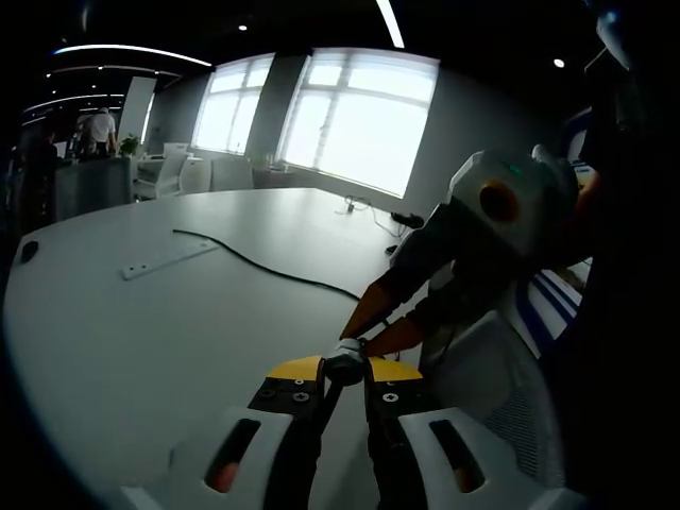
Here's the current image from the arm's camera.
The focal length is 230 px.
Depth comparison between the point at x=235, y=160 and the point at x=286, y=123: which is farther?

point at x=286, y=123

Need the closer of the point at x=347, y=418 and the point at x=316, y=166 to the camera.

point at x=347, y=418

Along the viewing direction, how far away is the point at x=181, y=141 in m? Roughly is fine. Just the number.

3.8

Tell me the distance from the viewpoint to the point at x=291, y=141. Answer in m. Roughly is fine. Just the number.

2.8

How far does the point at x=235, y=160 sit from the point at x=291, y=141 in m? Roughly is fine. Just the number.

1.3

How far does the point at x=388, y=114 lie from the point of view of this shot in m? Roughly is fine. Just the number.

2.2

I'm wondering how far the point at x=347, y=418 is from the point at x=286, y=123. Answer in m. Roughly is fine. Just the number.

3.3

